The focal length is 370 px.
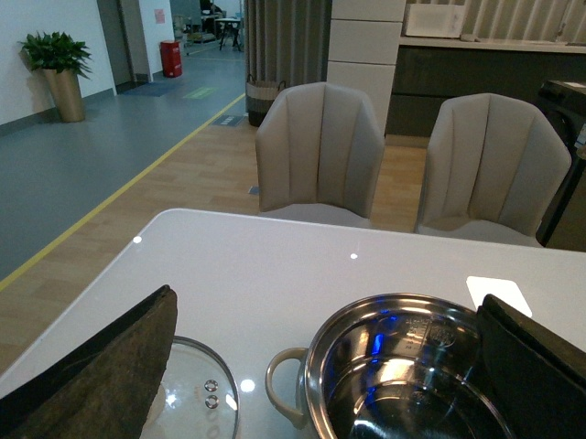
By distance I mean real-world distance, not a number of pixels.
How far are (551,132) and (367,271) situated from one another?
3.219ft

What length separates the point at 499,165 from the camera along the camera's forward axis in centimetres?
131.7

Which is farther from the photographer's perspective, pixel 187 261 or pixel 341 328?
pixel 187 261

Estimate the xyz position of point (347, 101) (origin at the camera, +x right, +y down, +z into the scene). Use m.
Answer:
(0.194, -0.437, 1.294)

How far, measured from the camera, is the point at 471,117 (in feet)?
4.19

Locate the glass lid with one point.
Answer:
(196, 389)

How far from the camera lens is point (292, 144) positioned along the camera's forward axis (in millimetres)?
1399

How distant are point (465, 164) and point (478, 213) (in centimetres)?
22.2

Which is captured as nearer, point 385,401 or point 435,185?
point 385,401

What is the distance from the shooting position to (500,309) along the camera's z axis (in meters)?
0.09

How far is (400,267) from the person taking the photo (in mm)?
698

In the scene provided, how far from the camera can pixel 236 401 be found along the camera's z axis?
1.467 feet

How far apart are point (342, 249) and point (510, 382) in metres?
0.67

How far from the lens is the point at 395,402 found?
1.350 ft

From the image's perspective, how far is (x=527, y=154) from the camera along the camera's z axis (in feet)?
4.16

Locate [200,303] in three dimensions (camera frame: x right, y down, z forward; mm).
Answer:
(-153, 129, 603)

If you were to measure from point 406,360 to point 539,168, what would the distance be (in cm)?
115.5

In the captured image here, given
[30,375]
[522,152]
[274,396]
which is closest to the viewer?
[274,396]
